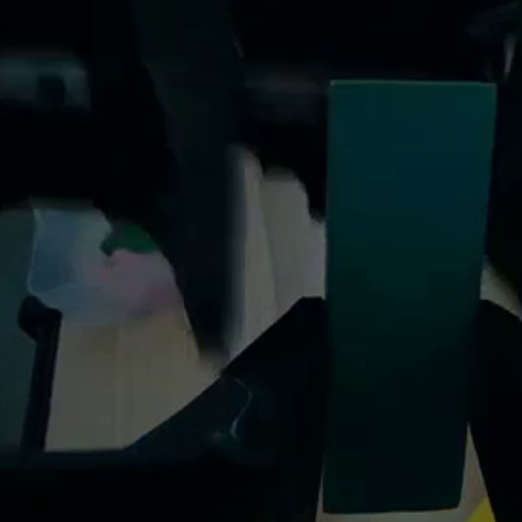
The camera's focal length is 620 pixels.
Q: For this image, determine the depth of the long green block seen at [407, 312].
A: The long green block seen at [407, 312] sits about 9cm away.
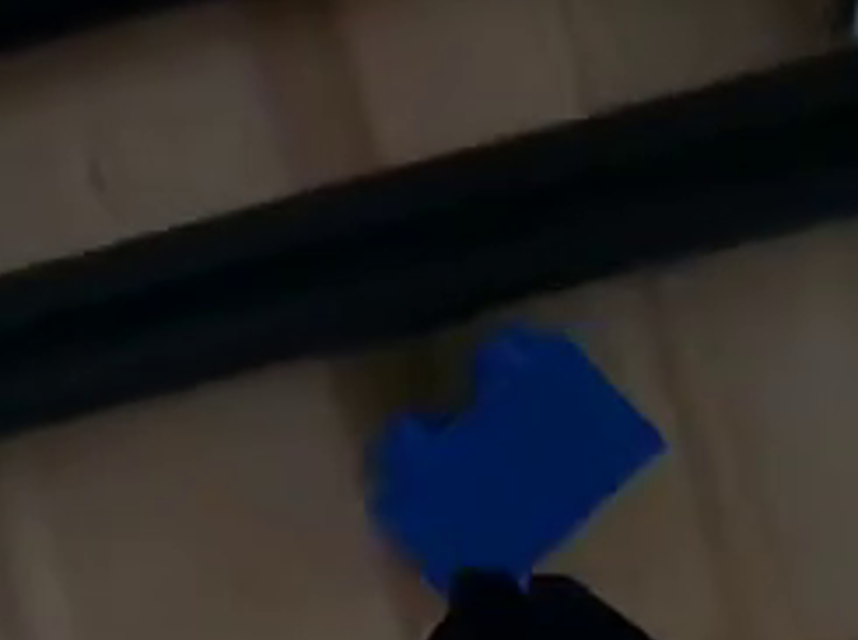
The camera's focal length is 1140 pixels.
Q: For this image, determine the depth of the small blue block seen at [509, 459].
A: The small blue block seen at [509, 459] sits about 14cm away.
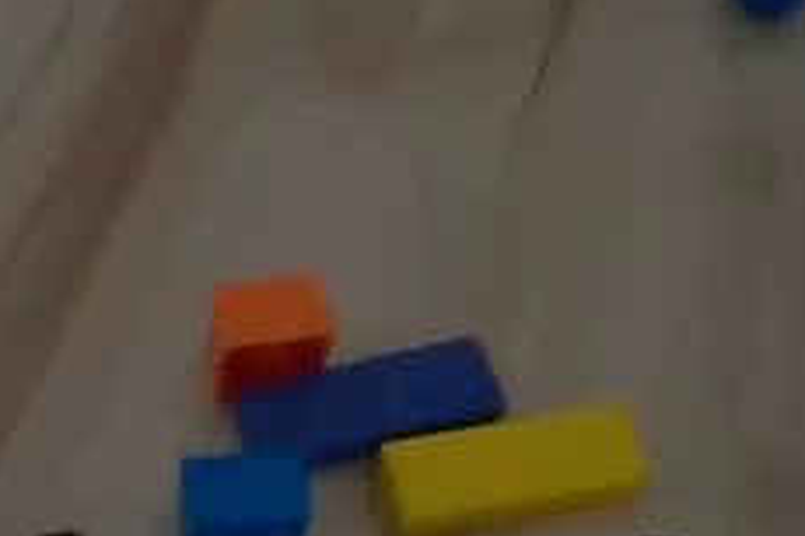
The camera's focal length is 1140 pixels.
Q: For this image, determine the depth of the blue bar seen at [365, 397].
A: The blue bar seen at [365, 397] sits about 32cm away.
